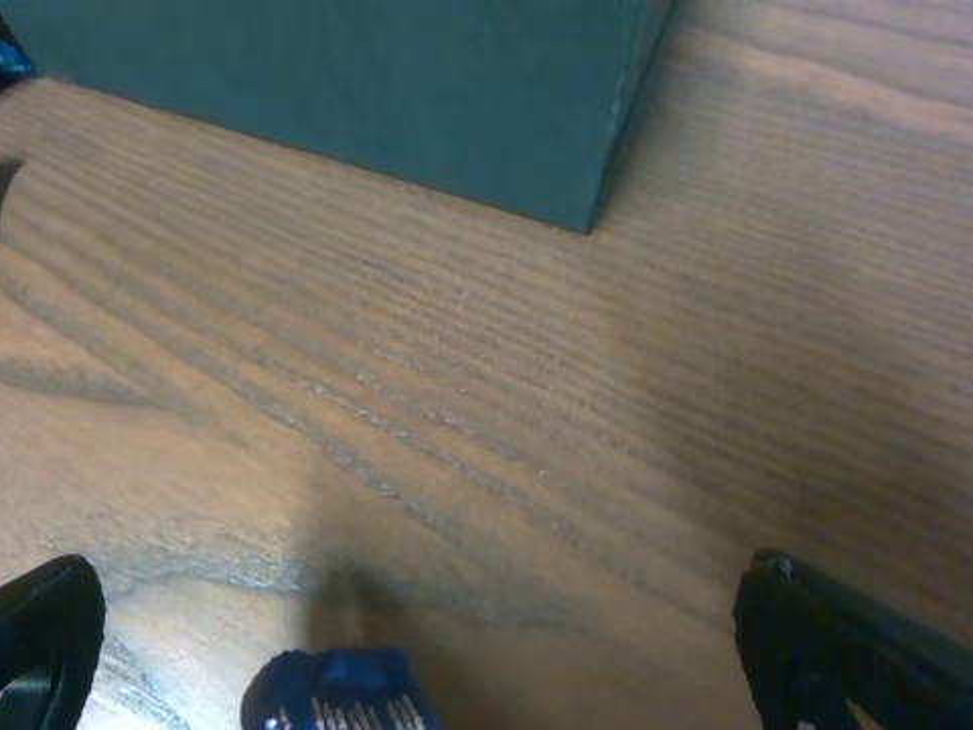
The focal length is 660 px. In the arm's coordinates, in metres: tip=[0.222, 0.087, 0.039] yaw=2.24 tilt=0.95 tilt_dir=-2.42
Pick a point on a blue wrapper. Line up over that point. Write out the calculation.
Blue wrapper: at (345, 690)
Going straight down, the gripper lands at: (429, 646)
Error right in the picture ~ -0.014 m
Error up in the picture ~ -0.010 m
Picture right, in the arm's axes = (cos(yaw), sin(yaw)) = (cos(2.24), sin(2.24)) = (-0.620, 0.784)
Picture up, in the arm's axes = (-sin(yaw), cos(yaw)) = (-0.784, -0.620)
Move = error right * picture right + error up * picture up = -0.014 * (-0.620, 0.784) + (-0.010) * (-0.784, -0.620) = (0.017, -0.005) m
New position = tip + move = (0.222, 0.087) + (0.017, -0.005) = (0.239, 0.082) m
Length of the move = sqrt(0.017**2 + (-0.005)**2) = 0.018 m
Lined up to begin with (within 0.02 m)? 0.018 < 0.02, so yes
